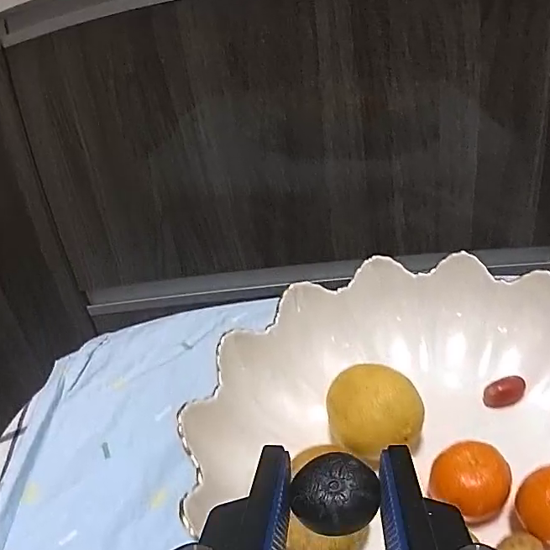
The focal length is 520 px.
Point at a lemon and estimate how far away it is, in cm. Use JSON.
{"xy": [374, 409], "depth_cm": 27.6}
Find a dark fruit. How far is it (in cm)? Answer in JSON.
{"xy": [332, 492], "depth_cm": 11.2}
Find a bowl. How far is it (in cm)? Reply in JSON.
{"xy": [454, 329], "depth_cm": 35.2}
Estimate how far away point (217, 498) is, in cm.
24.2
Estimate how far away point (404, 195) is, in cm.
52.5
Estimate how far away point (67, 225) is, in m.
0.514
